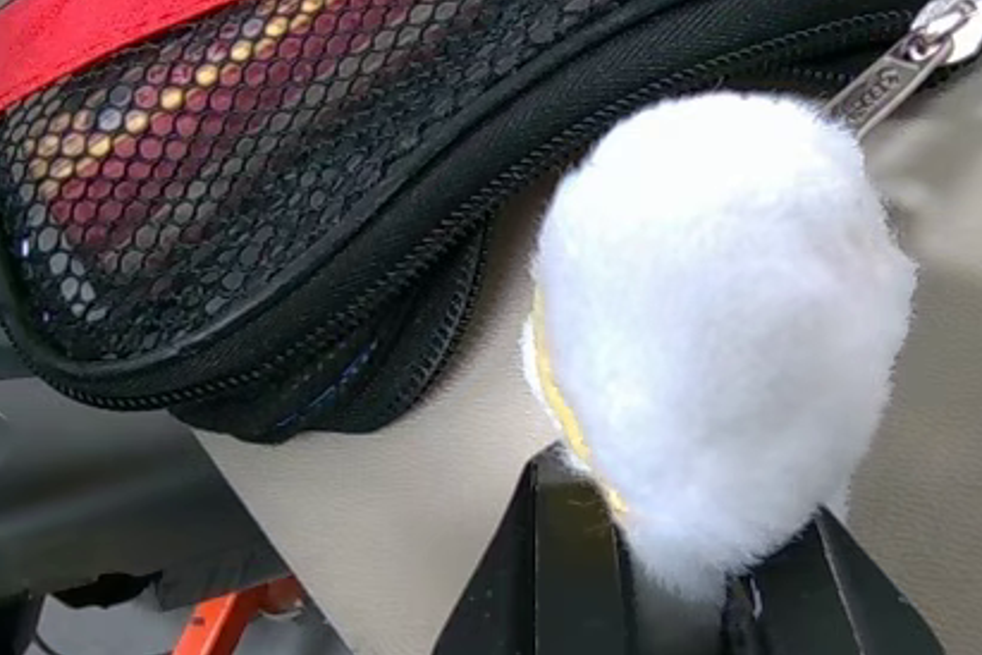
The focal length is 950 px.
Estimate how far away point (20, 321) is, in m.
0.153
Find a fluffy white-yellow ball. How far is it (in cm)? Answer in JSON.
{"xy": [720, 309], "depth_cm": 6.4}
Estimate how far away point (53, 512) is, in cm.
33.0
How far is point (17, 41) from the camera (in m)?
0.185
